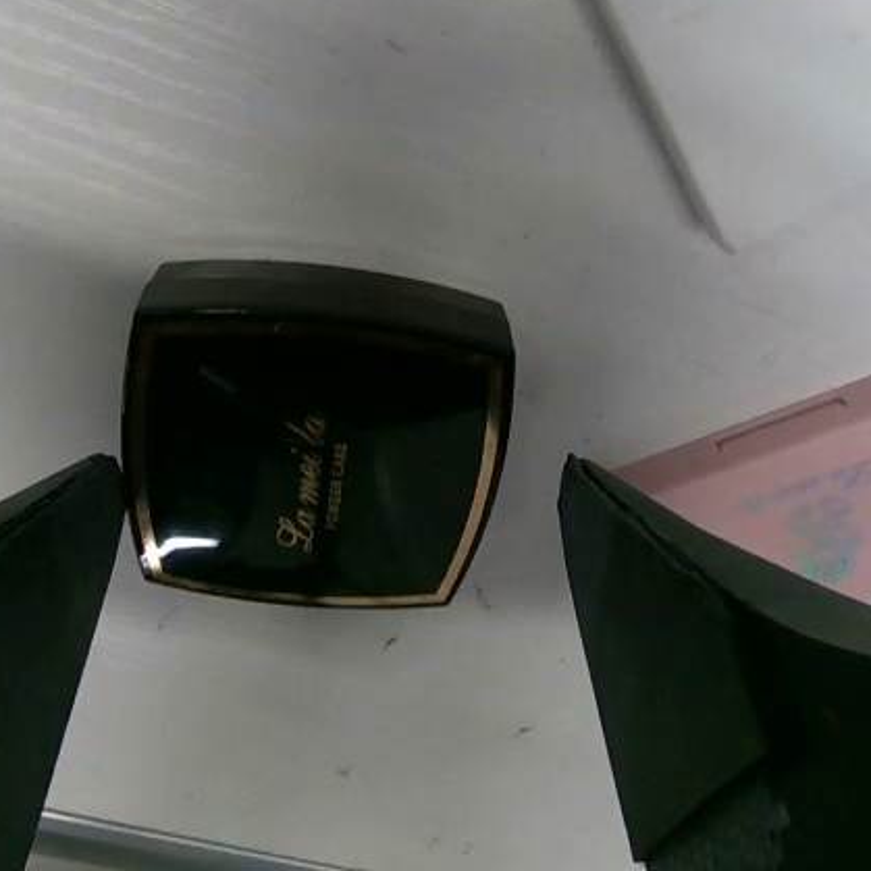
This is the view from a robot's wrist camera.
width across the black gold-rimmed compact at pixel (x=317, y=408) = 6.6 cm
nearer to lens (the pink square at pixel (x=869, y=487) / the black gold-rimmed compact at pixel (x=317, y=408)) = the black gold-rimmed compact
